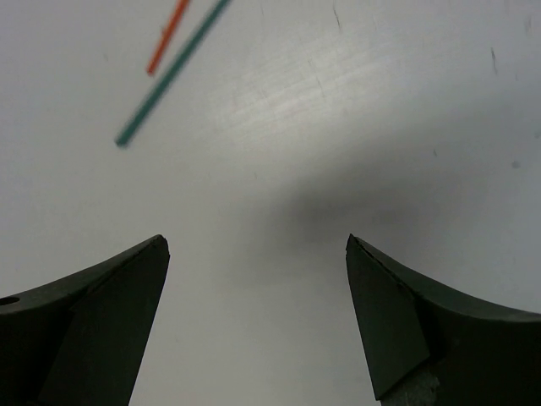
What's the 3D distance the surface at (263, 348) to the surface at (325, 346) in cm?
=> roughly 5.7 centimetres
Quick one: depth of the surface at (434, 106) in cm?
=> roughly 22.0 centimetres
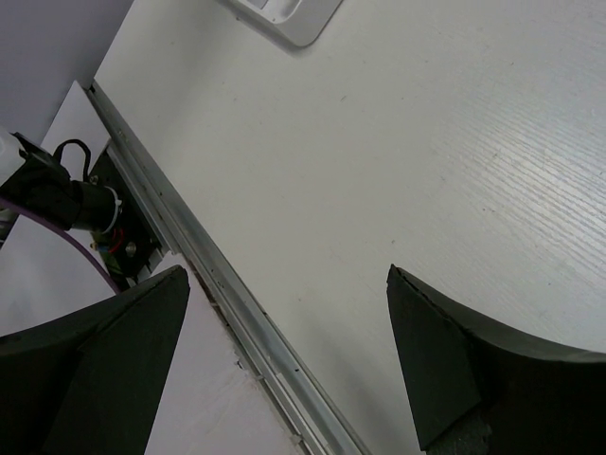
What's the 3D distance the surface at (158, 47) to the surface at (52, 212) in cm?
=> roughly 27.6 centimetres
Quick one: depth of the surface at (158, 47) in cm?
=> roughly 52.7 centimetres
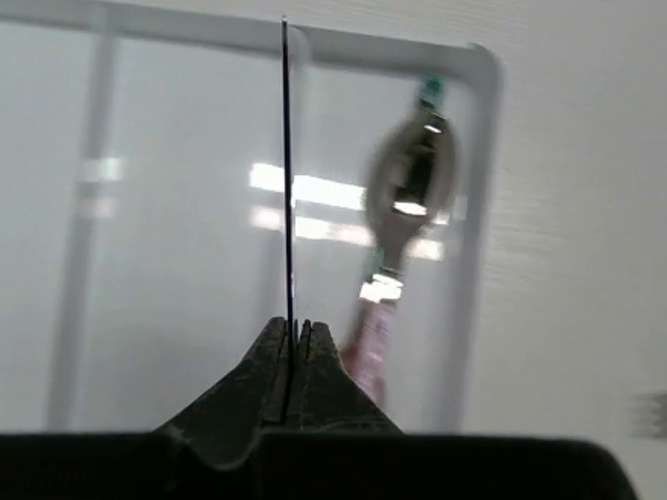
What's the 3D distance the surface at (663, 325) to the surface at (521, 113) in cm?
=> roughly 14.1 centimetres
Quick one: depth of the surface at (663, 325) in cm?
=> roughly 33.0 centimetres
